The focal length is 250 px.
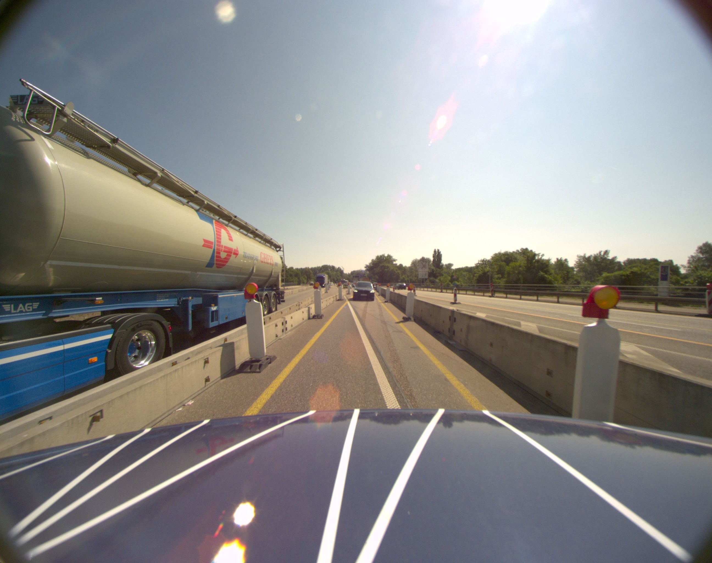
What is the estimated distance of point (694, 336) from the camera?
8063 millimetres

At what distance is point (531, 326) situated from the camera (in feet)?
33.0

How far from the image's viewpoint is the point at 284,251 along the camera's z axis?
14614 millimetres

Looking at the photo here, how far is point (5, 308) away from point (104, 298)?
1.13m

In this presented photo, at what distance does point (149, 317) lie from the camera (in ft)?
19.5

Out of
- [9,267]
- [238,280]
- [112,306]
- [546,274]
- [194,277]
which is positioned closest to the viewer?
[9,267]

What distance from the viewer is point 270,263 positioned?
11552mm

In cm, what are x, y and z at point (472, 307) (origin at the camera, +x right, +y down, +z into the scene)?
(781, 158, 1690)

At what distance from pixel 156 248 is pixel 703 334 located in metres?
15.8

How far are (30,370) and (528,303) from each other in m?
23.4

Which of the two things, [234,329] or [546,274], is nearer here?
[234,329]

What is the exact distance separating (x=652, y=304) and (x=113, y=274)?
86.1 feet

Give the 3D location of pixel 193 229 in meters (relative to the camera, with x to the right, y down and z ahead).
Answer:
(-3.74, -1.25, 5.70)

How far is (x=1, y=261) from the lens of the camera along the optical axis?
2755 mm

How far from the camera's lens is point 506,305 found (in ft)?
59.0

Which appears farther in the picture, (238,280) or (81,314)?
(238,280)

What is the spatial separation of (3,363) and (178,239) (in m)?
3.14

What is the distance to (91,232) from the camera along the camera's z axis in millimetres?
3342

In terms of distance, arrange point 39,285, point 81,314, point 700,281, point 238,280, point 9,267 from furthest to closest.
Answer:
point 700,281 > point 238,280 > point 81,314 > point 39,285 > point 9,267

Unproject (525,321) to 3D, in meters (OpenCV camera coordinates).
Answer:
(7.58, 1.69, 11.29)

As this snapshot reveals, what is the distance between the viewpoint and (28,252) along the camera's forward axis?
2834mm

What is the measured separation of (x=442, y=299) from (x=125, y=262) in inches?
908

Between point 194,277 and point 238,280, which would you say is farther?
point 238,280
